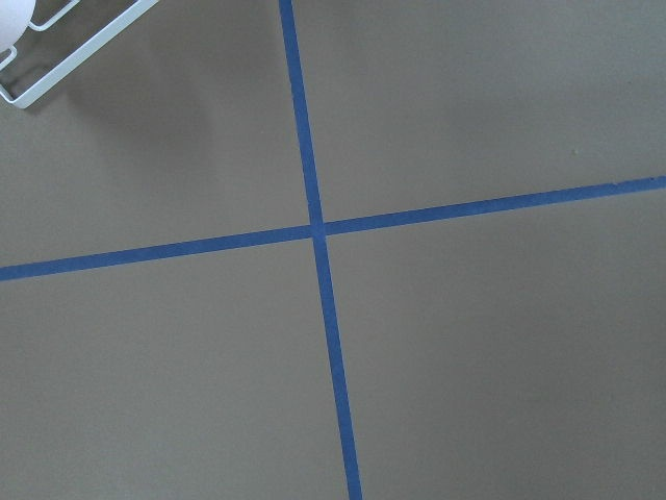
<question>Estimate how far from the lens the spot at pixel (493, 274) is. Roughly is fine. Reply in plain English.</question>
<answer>The camera sees the spot at pixel (493, 274) at a depth of 37 cm.</answer>
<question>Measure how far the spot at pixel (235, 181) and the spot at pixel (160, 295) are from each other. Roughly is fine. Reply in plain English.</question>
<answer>The estimated distance from the spot at pixel (160, 295) to the spot at pixel (235, 181) is 10 cm.</answer>
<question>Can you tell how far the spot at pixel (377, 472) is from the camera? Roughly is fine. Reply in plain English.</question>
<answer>The camera is separated from the spot at pixel (377, 472) by 36 cm.</answer>
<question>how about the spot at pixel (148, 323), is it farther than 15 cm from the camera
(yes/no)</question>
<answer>Yes.</answer>
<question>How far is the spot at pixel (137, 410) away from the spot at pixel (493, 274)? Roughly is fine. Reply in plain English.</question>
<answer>Measured in 3D, the distance from the spot at pixel (137, 410) to the spot at pixel (493, 274) is 28 cm.</answer>
